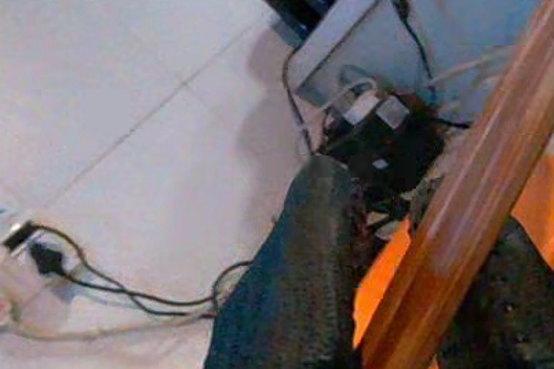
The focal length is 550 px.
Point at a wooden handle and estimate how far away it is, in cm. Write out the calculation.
Pixel: (502, 149)
Edge pixels: (490, 95), (553, 128)
Span in the image = sqrt((553 - 490)^2 + (128 - 95)^2) = 71 px
Physical span: about 1.0 cm
Distance = focal length * physical span / span in the image = 550 * 1.0 / 71 = 7.7 cm
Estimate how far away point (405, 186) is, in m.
0.690
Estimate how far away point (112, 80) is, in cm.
80.3
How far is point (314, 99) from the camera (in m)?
0.915
